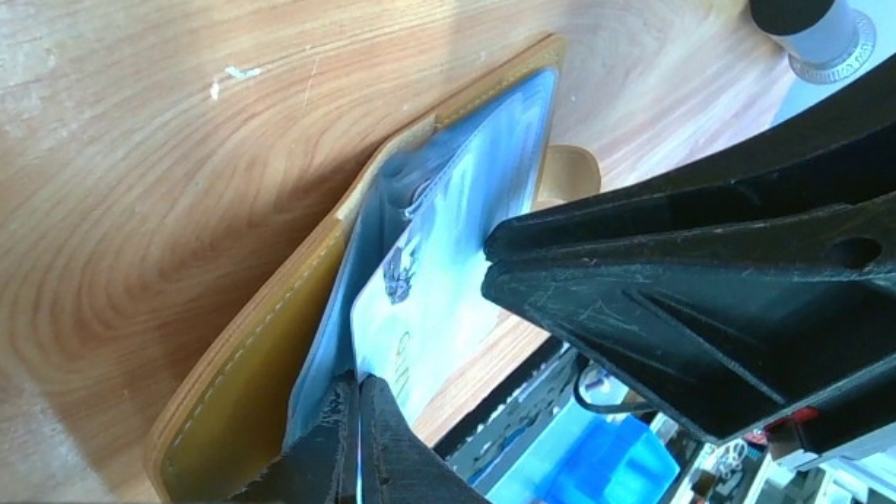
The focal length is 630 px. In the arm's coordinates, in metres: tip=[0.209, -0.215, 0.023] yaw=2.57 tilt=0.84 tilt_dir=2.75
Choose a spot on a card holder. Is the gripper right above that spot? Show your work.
Card holder: at (215, 434)
Spot straight below the gripper: (304, 346)
Offset right in the image ≈ -0.039 m
Offset up in the image ≈ 0.020 m, after correcting for the viewing angle (in raw pixels, the point is below the landing spot)
Image right, in the arm's axes = (cos(yaw), sin(yaw)) = (cos(2.57), sin(2.57)) = (-0.841, 0.541)
Image up, in the arm's axes = (-sin(yaw), cos(yaw)) = (-0.541, -0.841)
Move = offset right × image right + offset up × image up = -0.039 × (-0.841, 0.541) + 0.020 × (-0.541, -0.841) = (0.022, -0.038) m
Target = tip + move = (0.209, -0.215) + (0.022, -0.038) = (0.231, -0.253) m
Length of the move = √(0.022² + (-0.038)²) = 0.044 m
Lined up (within 0.02 m)? 0.044 ≥ 0.02, so no
